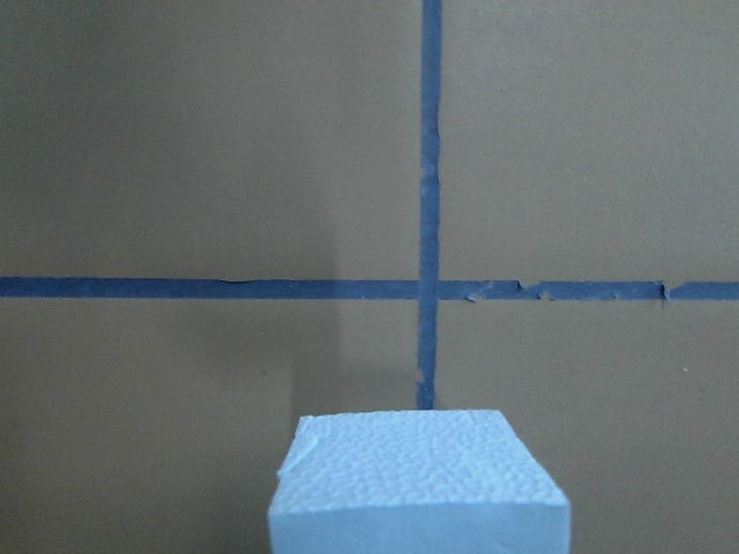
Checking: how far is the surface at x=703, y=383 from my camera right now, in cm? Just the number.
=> 28.9
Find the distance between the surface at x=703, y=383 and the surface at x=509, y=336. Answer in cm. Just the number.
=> 11.2
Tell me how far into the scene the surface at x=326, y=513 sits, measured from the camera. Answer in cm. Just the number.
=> 13.9
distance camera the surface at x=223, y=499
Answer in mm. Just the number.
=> 268
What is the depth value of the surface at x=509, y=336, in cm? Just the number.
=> 27.8
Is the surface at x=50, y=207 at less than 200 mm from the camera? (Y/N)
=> N
